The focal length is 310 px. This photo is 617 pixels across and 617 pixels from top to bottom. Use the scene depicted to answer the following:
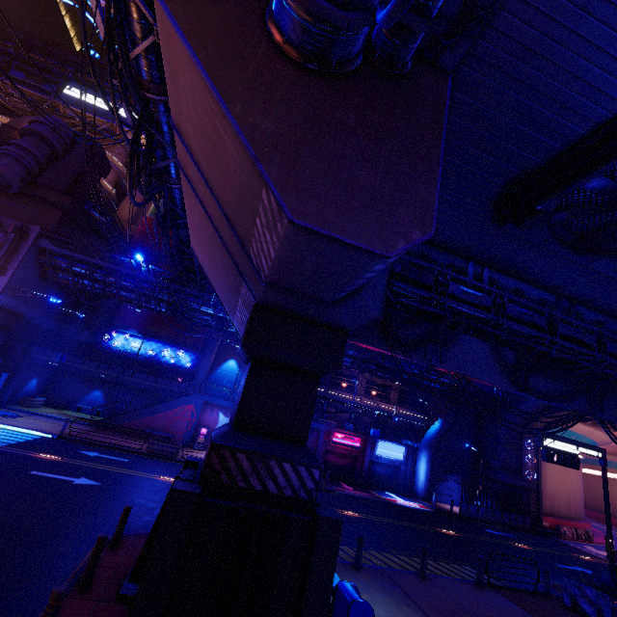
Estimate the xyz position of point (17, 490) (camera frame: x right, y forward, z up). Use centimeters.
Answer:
(-1092, 1159, -683)

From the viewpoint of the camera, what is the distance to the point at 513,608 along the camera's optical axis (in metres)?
11.4

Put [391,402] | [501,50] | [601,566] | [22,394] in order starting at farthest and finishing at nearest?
[391,402] → [22,394] → [601,566] → [501,50]

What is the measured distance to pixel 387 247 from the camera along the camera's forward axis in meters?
5.00

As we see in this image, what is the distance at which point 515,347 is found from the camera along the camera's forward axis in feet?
48.6

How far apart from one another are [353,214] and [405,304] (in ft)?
32.2

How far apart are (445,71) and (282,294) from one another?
20.0ft

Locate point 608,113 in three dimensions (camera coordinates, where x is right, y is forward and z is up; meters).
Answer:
(6.91, 7.10, 4.49)

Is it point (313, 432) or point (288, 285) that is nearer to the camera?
point (288, 285)

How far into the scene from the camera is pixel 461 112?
25.7ft

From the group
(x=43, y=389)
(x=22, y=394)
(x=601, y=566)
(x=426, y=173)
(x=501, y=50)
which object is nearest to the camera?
(x=426, y=173)

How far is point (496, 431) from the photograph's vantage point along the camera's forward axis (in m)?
32.8

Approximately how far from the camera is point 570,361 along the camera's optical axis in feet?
55.0

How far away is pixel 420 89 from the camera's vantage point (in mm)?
6324

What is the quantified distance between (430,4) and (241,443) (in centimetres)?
965

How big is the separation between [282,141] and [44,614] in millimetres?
8681

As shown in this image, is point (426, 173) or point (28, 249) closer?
point (426, 173)

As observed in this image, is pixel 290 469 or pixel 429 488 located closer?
pixel 290 469

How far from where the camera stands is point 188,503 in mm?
6547

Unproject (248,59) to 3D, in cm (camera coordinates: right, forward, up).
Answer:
(-102, 524, 423)

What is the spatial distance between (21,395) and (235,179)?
34.3 meters

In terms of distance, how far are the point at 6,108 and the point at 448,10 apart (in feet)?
239

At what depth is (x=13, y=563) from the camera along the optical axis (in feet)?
24.9
